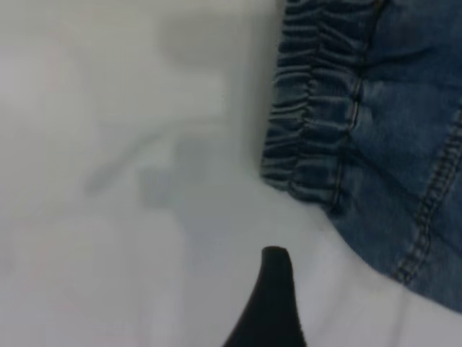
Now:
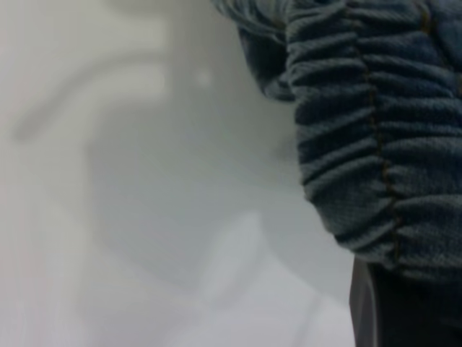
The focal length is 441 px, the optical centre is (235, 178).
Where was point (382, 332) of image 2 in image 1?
on the gripper
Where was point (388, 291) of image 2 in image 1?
on the gripper
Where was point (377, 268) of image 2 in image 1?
on the gripper
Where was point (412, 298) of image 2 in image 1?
on the gripper
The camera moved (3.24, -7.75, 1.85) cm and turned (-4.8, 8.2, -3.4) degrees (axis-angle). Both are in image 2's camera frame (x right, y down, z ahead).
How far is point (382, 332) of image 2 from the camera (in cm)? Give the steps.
Same point in image 1: it moves with the camera, so can't triangulate
Depth by eye ≈ 8.2 cm
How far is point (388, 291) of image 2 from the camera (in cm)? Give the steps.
Same point in image 1: it moves with the camera, so can't triangulate
Depth by eye ≈ 9.8 cm
